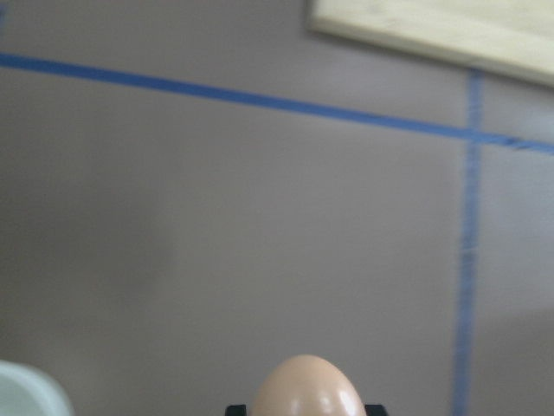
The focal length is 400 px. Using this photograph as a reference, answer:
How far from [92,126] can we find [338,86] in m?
0.20

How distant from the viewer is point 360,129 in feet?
1.16

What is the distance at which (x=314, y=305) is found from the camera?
1.054ft

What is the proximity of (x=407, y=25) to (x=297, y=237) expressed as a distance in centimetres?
21.5

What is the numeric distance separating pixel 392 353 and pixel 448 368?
0.184 feet

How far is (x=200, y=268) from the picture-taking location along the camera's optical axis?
0.991 feet

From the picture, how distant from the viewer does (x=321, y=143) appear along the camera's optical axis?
343mm

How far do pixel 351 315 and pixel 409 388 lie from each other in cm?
7.9

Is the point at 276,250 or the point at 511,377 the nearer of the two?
the point at 276,250

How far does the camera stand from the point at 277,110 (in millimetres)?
336

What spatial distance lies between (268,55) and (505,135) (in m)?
0.25

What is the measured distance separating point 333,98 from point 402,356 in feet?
0.74

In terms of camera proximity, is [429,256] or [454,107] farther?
[454,107]

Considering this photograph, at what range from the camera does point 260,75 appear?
0.34 metres

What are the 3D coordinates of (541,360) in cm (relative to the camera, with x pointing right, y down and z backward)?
(24.5, 14.0, -37.2)

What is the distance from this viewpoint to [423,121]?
0.37m

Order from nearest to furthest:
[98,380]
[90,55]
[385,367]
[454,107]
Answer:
1. [98,380]
2. [90,55]
3. [385,367]
4. [454,107]

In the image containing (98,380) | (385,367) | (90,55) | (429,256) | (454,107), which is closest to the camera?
(98,380)

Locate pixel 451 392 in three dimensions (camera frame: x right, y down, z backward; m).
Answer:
(0.148, 0.155, -0.342)

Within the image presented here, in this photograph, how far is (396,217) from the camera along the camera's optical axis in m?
0.35

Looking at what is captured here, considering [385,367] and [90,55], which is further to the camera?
[385,367]

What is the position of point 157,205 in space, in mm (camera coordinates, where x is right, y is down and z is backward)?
(-89, -3, -300)

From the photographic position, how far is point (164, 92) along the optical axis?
1.027ft
